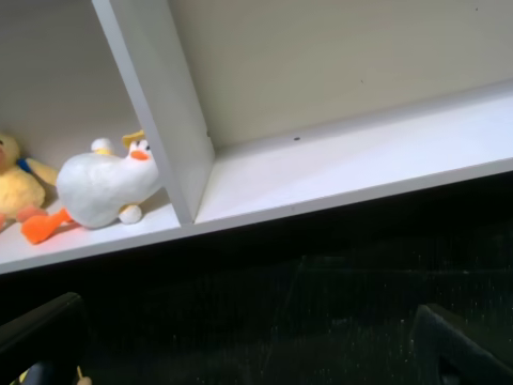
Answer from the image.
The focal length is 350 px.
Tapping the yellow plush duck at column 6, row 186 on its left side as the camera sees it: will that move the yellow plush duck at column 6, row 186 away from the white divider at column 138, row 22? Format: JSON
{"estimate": "no"}
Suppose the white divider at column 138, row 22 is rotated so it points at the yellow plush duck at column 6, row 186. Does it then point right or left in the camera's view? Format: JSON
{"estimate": "left"}
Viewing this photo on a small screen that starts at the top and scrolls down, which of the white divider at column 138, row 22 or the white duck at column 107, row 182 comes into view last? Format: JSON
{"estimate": "the white duck"}
